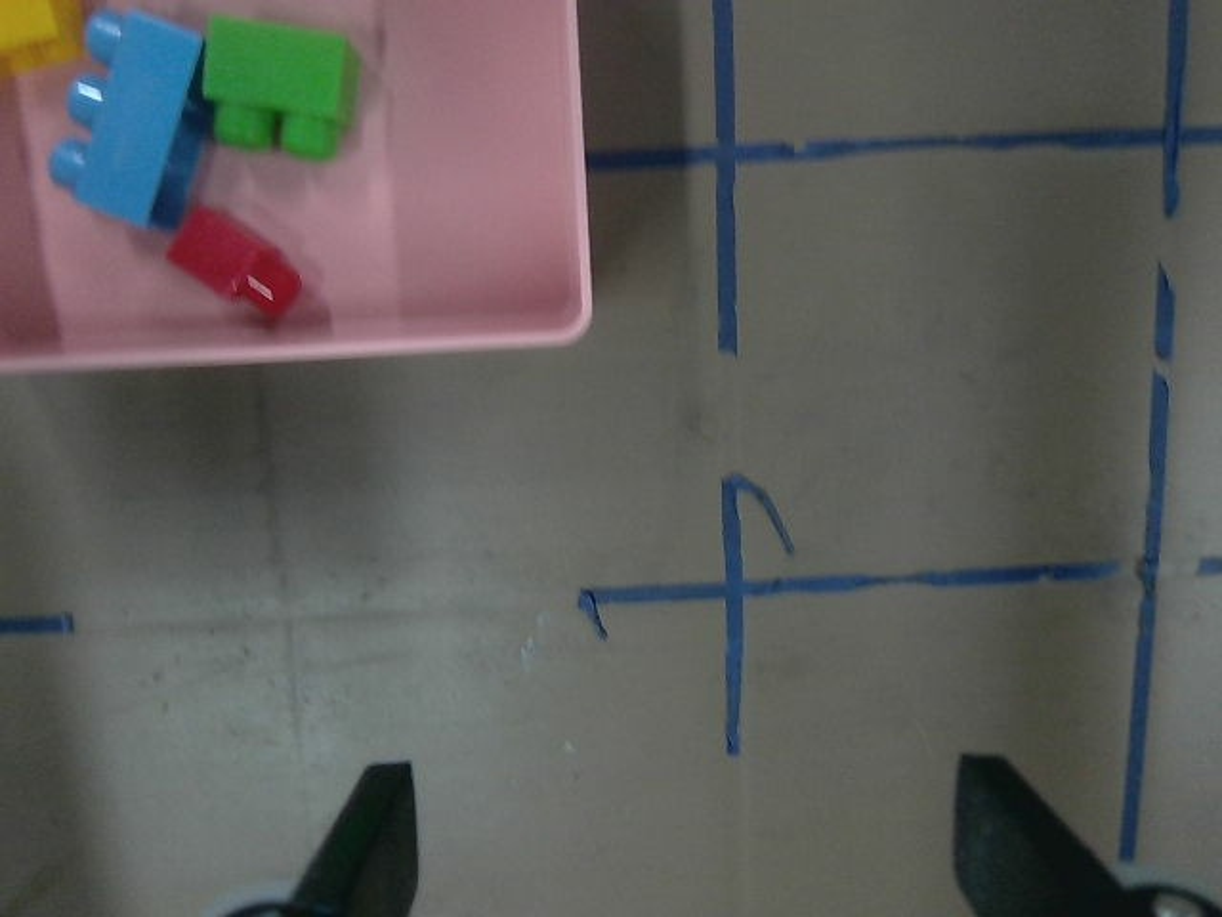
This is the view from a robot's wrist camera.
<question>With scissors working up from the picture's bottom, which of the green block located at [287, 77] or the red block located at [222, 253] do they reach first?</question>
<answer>The red block.</answer>
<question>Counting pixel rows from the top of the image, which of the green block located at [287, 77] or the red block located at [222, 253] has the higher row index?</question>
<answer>The red block.</answer>
